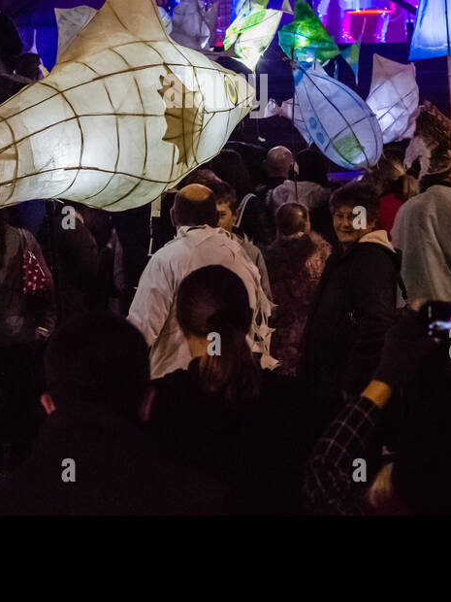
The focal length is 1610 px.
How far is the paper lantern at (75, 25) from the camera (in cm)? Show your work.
Endpoints: (59, 8), (60, 55)
Physical size ≈ 26.4 cm
Size in pixels = sqrt((60 - 59)^2 + (55 - 8)^2) = 47 px
Distance from the camera = focal length * physical size / size in pixels = 1610 * 26.4 / 47 = 904.3 cm
